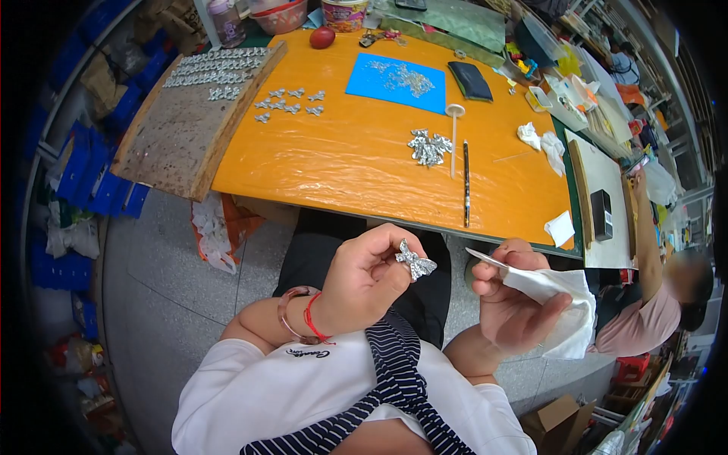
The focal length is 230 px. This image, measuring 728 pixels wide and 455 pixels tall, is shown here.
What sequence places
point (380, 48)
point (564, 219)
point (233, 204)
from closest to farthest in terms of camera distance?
1. point (564, 219)
2. point (380, 48)
3. point (233, 204)

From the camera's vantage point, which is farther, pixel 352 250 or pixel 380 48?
pixel 380 48

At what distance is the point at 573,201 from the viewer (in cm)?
42.8

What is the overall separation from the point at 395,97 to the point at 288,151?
0.227 meters

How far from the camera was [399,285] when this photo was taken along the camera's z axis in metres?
0.154

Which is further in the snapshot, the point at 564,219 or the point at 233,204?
the point at 233,204

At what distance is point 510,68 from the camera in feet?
1.507

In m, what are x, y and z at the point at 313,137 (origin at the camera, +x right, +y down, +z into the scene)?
(-0.105, -0.148, 0.370)

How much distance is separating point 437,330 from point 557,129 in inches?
25.46

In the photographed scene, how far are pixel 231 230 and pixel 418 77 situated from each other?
0.705m

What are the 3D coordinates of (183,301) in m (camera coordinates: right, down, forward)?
(-1.070, 0.436, 0.923)

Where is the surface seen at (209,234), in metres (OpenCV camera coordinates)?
(-0.566, 0.036, 0.651)

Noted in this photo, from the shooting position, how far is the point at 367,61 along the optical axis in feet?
1.365

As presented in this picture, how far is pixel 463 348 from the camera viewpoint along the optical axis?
0.249 meters

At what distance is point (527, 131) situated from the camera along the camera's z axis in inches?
15.98

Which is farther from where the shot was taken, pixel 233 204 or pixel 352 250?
pixel 233 204

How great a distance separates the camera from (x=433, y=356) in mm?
240

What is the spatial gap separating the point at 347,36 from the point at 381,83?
20.2cm

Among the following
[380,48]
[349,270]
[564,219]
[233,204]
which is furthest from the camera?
[233,204]

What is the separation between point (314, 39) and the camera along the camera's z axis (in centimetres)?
39.6

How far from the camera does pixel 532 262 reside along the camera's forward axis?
12.6cm

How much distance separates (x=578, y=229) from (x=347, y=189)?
0.560 m

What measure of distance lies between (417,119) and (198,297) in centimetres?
130.3
